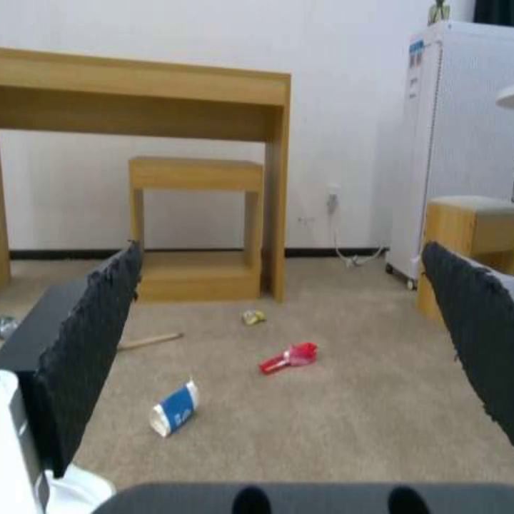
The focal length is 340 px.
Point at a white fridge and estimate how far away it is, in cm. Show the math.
Location: (459, 142)
Edge pixels: (401, 147), (513, 160)
Span in the image = √((513 - 401)² + (160 - 147)²) = 113 px
Physical span ≈ 58.3 cm
Depth = focal length · physical span / span in the image = 340 · 58.3 / 113 = 175.4 cm
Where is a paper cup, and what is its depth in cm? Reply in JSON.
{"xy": [173, 409], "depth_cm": 89.1}
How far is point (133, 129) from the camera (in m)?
1.732
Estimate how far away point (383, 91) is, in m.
2.252
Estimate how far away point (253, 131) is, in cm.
185.1
